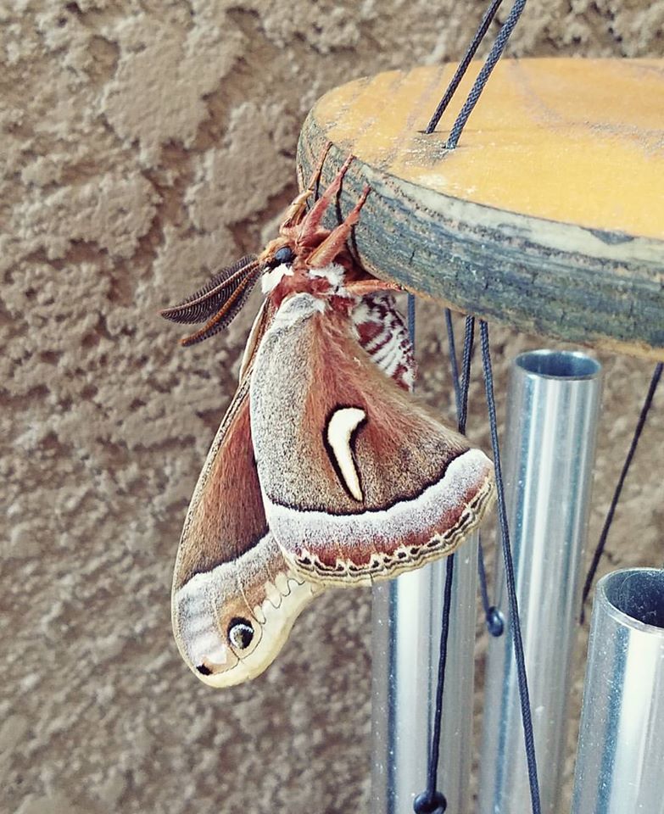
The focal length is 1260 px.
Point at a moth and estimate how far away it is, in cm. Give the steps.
Position in the image: (310, 451)
Opposite edges: (259, 671), (348, 158)
Size in the image = √((348 − 259)² + (671 − 158)²) = 521 px
Real size ≈ 7.6 cm
Depth = focal length × real size ÷ size in the image = 1260 × 7.6 ÷ 521 = 18.4 cm
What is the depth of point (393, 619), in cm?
22.9
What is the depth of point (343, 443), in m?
0.18
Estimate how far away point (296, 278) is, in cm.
18.1
